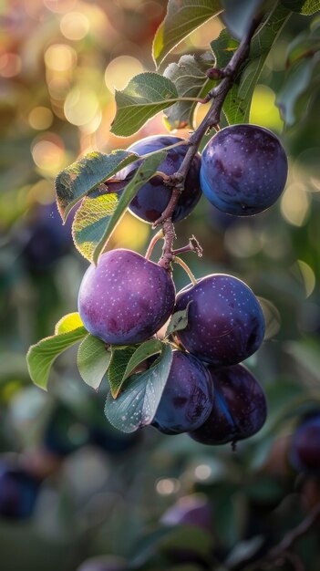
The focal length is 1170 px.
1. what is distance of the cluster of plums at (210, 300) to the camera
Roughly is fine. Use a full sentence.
Along the camera's viewing axis, the cluster of plums at (210, 300) is 587 millimetres out.
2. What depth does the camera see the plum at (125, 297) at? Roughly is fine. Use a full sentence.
Along the camera's viewing axis, the plum at (125, 297) is 567 millimetres out.
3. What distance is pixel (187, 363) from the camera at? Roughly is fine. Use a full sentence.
Relative to the camera, pixel (187, 363) sits at a depth of 582 millimetres.
